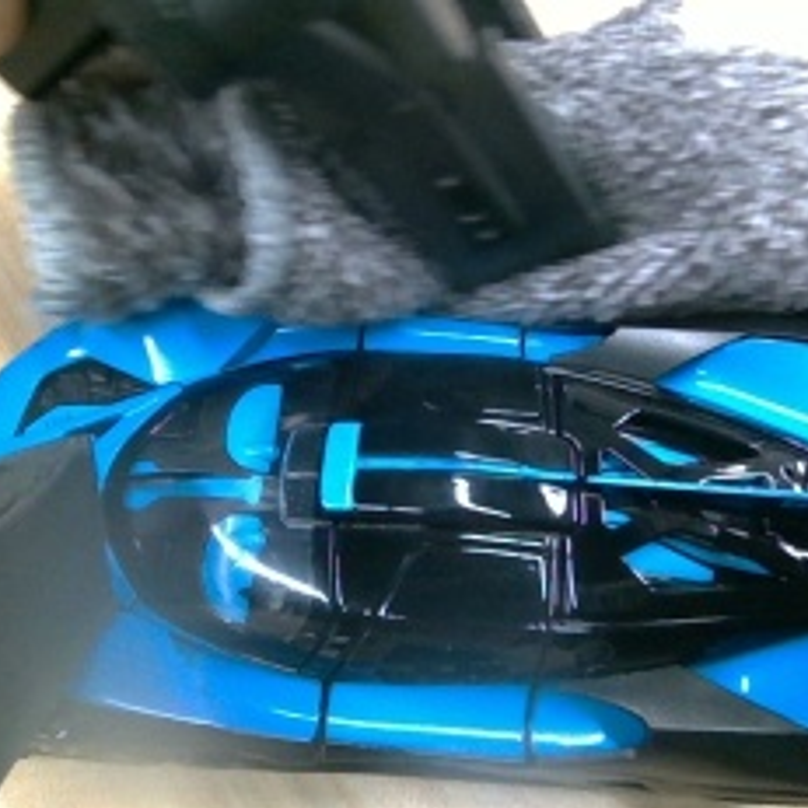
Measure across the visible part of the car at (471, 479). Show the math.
Actual span ≈ 5.9 cm
Endpoints: (469, 769), (473, 321)
Apparent span = √((473 − 469)² + (769 − 321)²) = 448 px
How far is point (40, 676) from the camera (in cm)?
7.2
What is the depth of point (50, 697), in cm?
7.3
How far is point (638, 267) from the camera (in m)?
0.106
